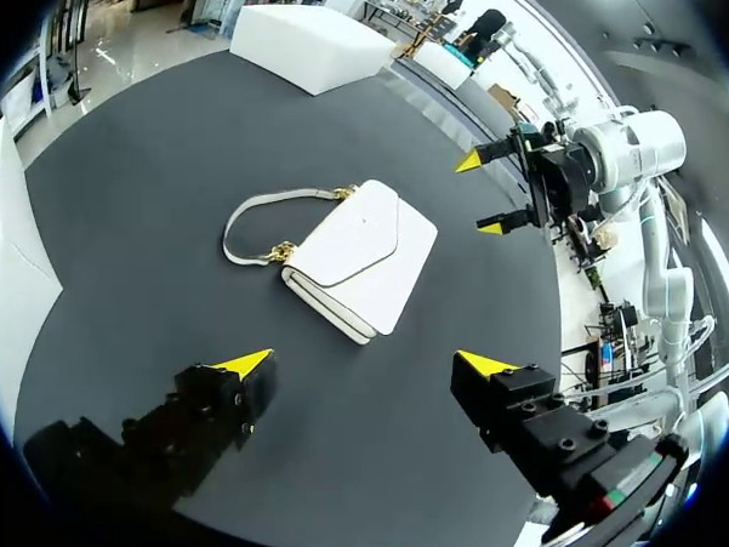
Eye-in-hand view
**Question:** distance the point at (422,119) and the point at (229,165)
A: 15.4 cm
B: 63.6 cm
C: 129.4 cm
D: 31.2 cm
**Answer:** B

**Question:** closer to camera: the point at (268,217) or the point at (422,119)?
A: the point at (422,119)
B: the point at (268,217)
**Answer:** B

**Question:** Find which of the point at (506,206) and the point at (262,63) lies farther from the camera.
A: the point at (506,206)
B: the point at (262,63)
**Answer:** A

